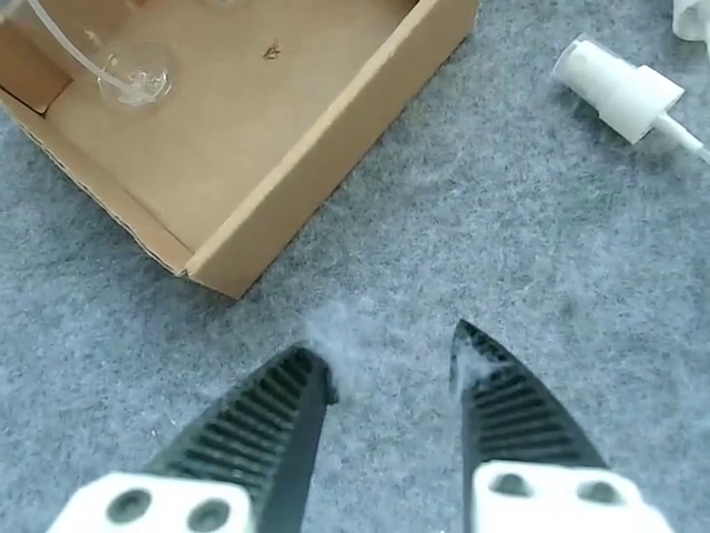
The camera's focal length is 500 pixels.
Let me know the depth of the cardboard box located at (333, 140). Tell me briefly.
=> 18.0 cm or so.
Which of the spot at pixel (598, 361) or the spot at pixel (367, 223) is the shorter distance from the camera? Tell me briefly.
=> the spot at pixel (598, 361)
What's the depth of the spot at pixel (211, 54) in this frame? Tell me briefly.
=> Estimated at 24.2 cm.
